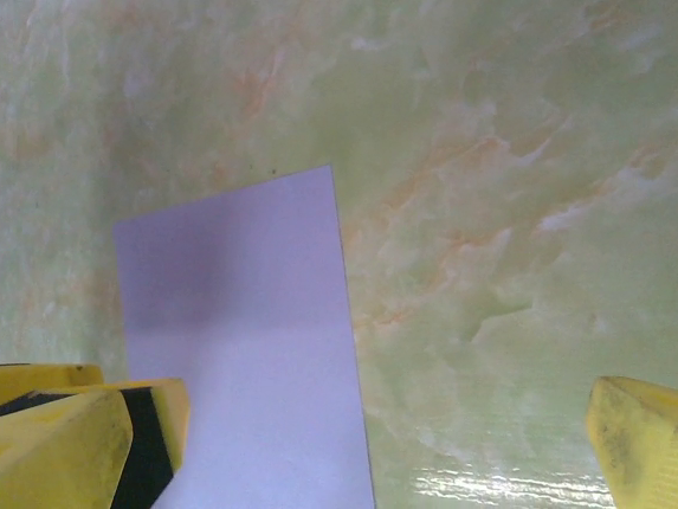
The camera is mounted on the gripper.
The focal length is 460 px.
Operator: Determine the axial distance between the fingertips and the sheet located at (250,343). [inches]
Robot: 5.0in.
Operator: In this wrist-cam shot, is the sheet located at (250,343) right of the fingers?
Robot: No.
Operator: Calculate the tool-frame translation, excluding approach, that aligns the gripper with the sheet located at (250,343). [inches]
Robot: Left 2.1in / down 3.5in.
